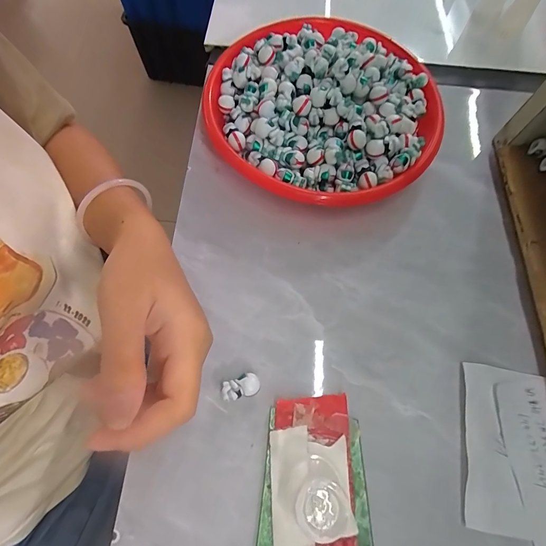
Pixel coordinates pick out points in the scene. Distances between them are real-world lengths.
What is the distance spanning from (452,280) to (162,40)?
4.602ft

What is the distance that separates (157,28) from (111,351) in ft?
4.616

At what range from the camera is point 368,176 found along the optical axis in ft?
0.810

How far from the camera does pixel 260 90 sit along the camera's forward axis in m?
0.263

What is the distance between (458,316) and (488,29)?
0.338 meters

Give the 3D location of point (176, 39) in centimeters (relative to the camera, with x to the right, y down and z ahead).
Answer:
(-35.6, -85.7, 118.7)

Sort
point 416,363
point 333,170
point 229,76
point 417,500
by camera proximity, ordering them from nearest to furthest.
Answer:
point 417,500 < point 416,363 < point 333,170 < point 229,76

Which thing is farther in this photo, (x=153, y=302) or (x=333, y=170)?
(x=333, y=170)

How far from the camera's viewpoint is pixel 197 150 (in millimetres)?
286

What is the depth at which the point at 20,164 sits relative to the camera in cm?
21.9

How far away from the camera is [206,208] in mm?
259

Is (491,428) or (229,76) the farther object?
(229,76)

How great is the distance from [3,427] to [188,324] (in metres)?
0.223

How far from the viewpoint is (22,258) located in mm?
214

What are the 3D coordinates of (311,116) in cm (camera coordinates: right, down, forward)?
(3.1, -12.5, 25.7)

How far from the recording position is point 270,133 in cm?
24.6

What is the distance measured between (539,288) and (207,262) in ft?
0.795

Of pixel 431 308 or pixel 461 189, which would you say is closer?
pixel 431 308

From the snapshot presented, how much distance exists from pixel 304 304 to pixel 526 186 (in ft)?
0.688

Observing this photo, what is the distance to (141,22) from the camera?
115.9cm

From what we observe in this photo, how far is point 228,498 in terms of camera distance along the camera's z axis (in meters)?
0.195

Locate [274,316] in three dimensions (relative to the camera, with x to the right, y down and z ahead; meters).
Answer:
(0.001, 0.031, 0.235)

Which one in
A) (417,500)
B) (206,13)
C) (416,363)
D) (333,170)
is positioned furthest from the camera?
(206,13)
